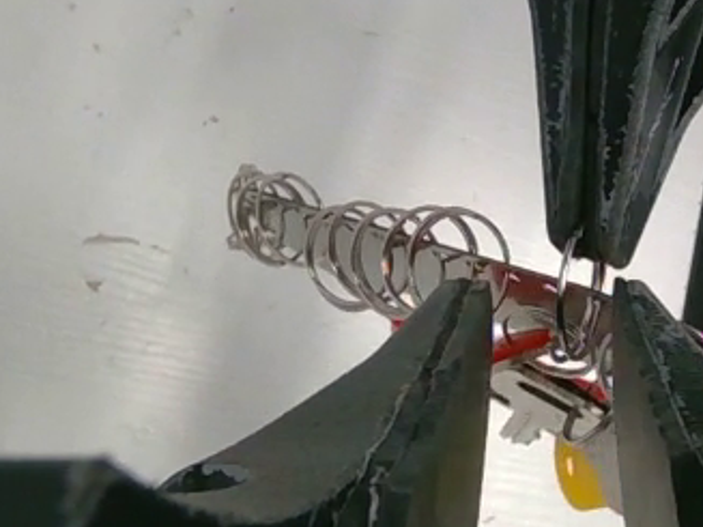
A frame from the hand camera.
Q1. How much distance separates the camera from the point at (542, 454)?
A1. The camera is separated from the point at (542, 454) by 14.9 in.

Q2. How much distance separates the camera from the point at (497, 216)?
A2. The camera is separated from the point at (497, 216) by 15.2 in.

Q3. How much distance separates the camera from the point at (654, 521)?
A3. The camera is separated from the point at (654, 521) by 3.3 in.

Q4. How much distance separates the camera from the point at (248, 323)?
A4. The camera is separated from the point at (248, 323) by 14.2 in.

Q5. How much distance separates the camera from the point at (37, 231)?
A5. The camera is separated from the point at (37, 231) by 13.7 in.

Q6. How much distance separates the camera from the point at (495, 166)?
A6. The camera is separated from the point at (495, 166) by 15.4 in.

